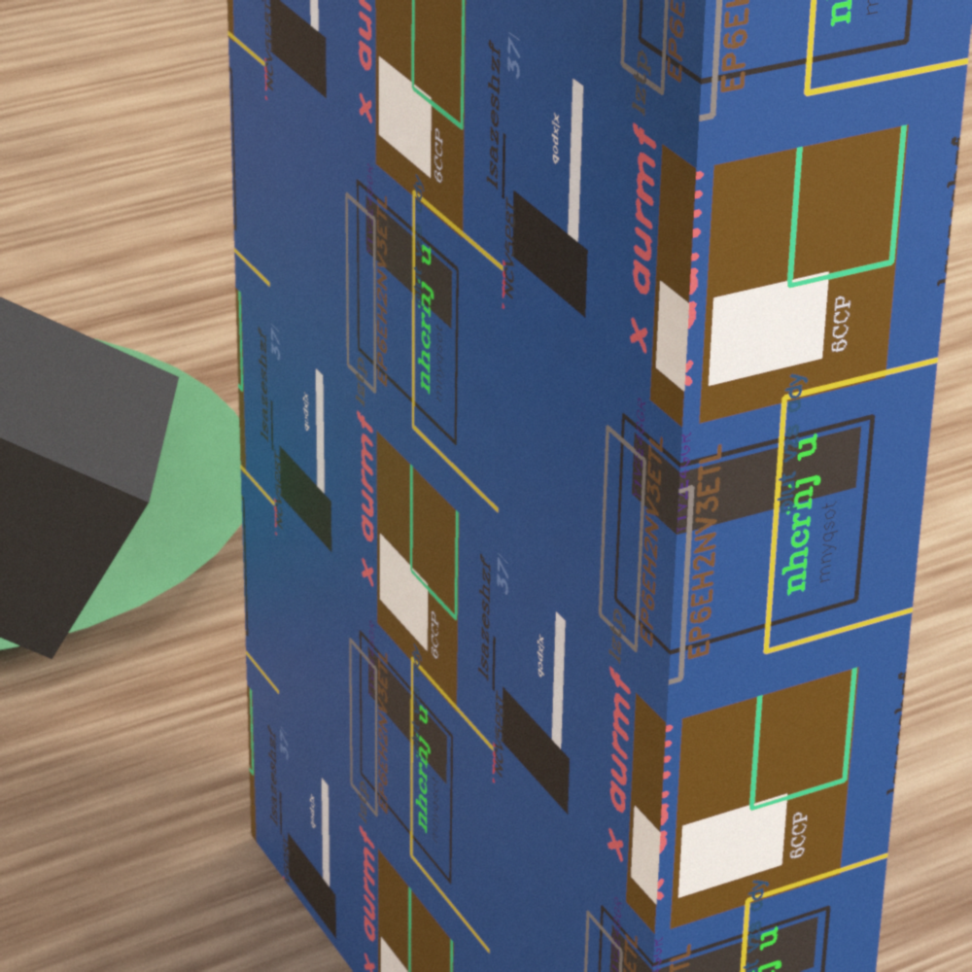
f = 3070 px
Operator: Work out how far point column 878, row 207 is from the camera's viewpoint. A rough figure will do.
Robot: 518mm
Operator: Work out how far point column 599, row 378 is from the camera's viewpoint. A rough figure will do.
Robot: 544mm
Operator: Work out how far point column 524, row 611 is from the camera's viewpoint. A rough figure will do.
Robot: 596mm
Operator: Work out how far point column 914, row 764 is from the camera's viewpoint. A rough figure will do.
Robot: 809mm
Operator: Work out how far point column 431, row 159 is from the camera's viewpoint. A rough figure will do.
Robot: 588mm
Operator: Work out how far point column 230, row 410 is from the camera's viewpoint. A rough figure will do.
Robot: 940mm
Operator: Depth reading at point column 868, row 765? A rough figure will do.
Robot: 581mm
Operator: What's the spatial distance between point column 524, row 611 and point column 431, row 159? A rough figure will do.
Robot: 89mm
